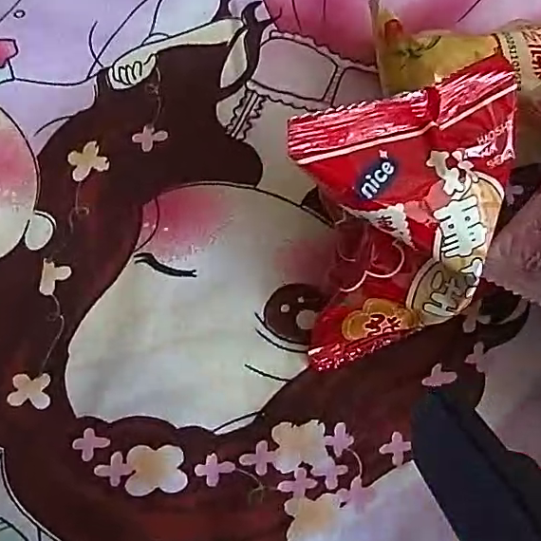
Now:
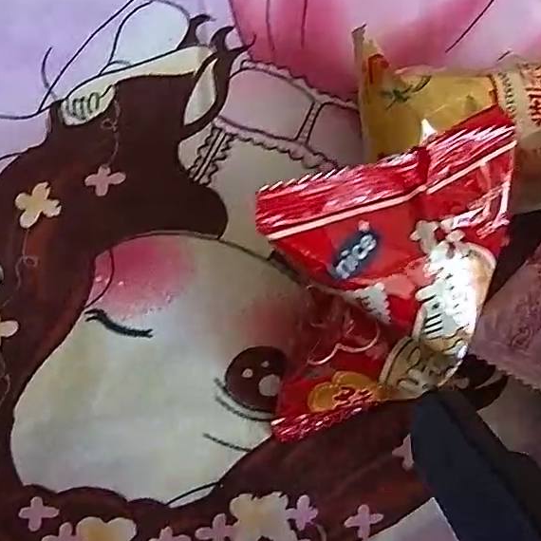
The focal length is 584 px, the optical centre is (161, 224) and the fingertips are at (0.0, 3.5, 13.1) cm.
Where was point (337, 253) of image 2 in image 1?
[360, 177]
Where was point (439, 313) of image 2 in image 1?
[455, 233]
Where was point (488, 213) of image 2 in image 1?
[495, 147]
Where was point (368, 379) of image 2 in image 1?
[395, 305]
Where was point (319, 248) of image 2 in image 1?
[345, 172]
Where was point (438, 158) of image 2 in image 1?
[447, 97]
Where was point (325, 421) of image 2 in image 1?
[357, 352]
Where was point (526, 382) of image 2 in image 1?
out of view
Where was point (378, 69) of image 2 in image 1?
[393, 32]
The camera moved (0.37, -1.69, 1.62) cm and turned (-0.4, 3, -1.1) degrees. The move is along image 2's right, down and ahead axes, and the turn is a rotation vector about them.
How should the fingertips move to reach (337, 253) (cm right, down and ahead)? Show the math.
Same point in image 1: (360, 177)
Lens distortion: small
With the camera's turn undone = (360, 177) rotated by (0.4, -3, 1.1) degrees = (327, 177)
Parallax in y = 177 - 253 = -76 px
Pixels from centre = 177 - 224 = -47 px
Depth = (focal length * move down - pixels from centre * move ahead) / parallax = (584 * (-1.69) - (-47) * 1.62) / (-76) = (-986.96 - (-76.14)) / (-76) = -910.82 / (-76) = 12.0 cm
Right of the camera = (x - centre x) * depth / focal length = (337 - 161) * 12.0 / 584 = 3.6 cm
Down from the camera = (y - centre y) * depth / focal length = (253 - 224) * 12.0 / 584 = 0.6 cm
From the fingertips = (right, down, depth) - fingertips = (3.6, 0.6, 12.0) - (0.0, 3.5, 13.1) = (3.6, -2.9, -1.1) cm
Would the fingertips close on that exact spot? no
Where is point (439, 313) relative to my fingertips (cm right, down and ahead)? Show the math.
Same point in image 1: (455, 233)
Lens distortion: too large to triangulate
Depth by eye ~ 11.5 cm
Right of the camera ~ 6.0 cm
Down from the camera ~ 1.9 cm
From the fingertips = (right, down, depth) - fingertips = (6.0, 1.9, 11.5) - (0.0, 3.5, 13.1) = (6.0, -1.6, -1.6) cm
Would the fingertips close on that exact spot? no
